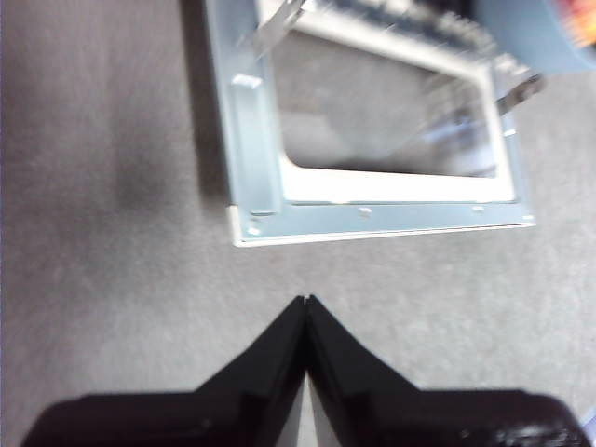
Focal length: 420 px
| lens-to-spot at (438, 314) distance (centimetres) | 34.6 |
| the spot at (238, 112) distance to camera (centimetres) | 20.9 |
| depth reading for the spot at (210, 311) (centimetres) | 23.1 |
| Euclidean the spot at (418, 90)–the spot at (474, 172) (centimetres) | 10.0 |
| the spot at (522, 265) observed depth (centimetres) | 43.9 |
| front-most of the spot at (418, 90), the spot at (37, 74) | spot at (37, 74) |
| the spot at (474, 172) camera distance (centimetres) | 41.2 |
